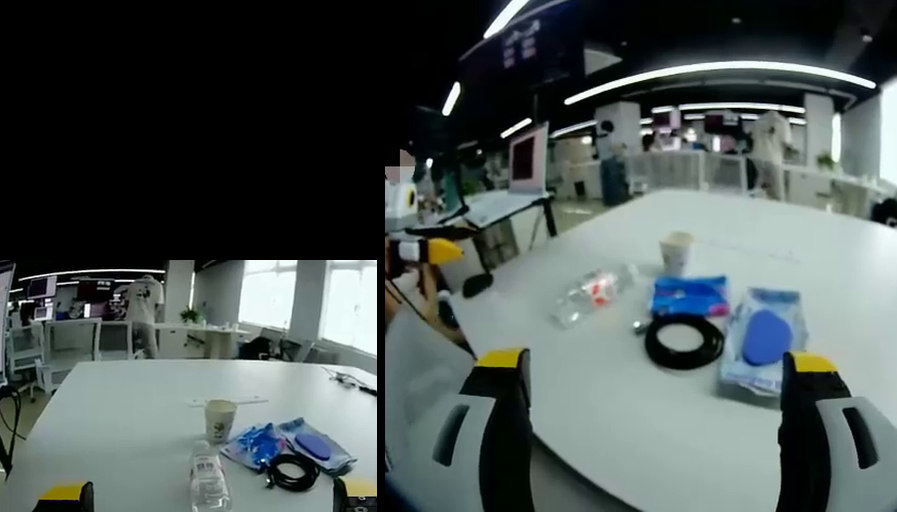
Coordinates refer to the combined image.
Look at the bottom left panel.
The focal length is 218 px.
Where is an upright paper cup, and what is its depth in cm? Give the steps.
Position in the image: (220, 420)
Edges: (206, 421), (232, 421)
Span in the image = 232 - 206 = 26 px
Physical span ≈ 5.7 cm
Depth = focal length * physical span / span in the image = 218 * 5.7 / 26 = 47.8 cm
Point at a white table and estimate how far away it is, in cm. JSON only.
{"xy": [123, 447], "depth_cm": 42.0}
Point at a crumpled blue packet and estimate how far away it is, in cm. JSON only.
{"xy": [259, 444], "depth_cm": 45.2}
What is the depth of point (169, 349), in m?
3.270
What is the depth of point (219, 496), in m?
0.273
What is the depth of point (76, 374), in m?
0.812
